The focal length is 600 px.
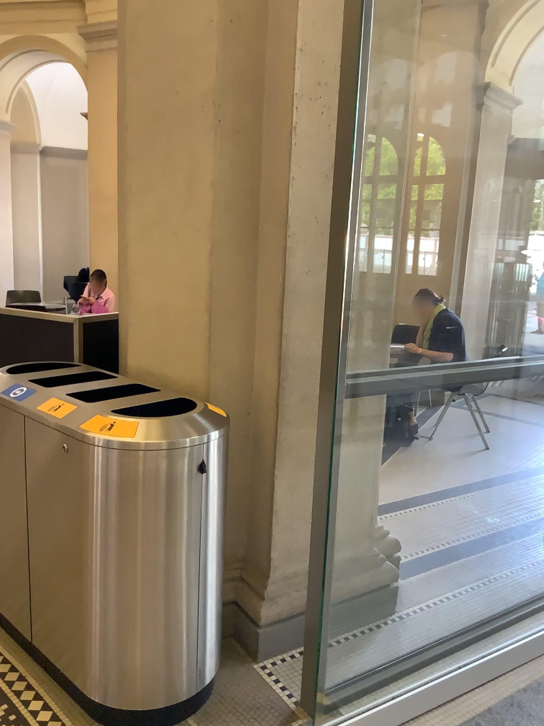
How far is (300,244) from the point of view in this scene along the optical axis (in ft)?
7.15

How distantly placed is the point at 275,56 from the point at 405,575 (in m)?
2.38

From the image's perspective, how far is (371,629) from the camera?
2537 mm

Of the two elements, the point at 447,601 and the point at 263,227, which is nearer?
the point at 263,227

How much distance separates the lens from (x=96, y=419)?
1.85 m

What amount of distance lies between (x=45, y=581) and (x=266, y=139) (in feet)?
5.67

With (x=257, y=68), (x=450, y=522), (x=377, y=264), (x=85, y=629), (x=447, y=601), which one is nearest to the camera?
(x=85, y=629)

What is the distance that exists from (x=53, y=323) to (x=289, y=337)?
1294 mm

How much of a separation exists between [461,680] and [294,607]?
25.6 inches

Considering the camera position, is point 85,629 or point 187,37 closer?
point 85,629

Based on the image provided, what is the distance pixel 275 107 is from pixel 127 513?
144 cm

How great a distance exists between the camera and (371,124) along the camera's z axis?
226 cm

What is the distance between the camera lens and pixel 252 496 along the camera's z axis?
95.6 inches

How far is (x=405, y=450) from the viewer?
482cm

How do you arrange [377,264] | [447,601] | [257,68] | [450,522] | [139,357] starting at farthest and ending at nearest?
[450,522] > [447,601] > [139,357] > [377,264] > [257,68]

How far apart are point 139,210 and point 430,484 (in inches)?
108

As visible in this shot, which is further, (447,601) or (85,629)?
(447,601)

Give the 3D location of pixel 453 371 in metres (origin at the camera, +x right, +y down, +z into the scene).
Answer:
(0.65, 0.04, 2.17)

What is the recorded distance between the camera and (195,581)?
6.30 ft

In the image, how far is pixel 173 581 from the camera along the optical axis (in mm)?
1854

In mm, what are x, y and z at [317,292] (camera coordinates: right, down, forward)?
(162, -253, 2223)

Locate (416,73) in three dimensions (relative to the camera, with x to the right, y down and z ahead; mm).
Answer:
(550, -1101, 2320)

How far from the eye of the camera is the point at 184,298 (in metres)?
2.36
